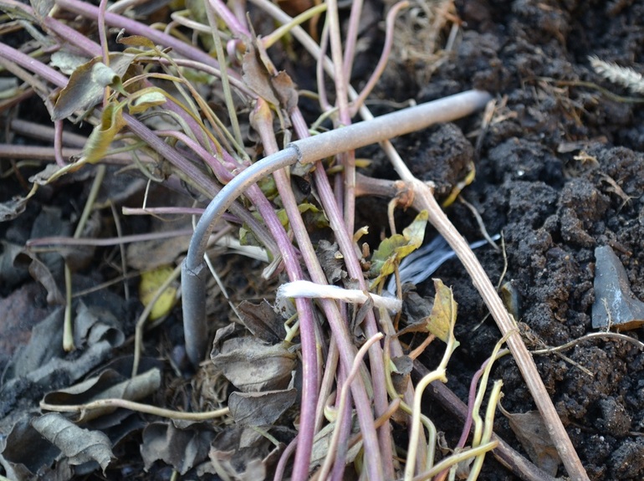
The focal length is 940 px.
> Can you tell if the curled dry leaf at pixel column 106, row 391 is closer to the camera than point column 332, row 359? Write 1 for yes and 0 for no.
0
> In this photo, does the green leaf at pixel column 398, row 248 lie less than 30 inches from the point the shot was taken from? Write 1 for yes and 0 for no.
1
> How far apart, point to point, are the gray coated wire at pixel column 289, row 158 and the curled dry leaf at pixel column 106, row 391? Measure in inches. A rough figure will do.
6 inches
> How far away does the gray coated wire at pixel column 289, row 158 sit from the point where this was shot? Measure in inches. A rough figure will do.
16 inches
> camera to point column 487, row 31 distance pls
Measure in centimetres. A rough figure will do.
51 centimetres
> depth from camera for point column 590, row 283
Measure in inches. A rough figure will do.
16 inches
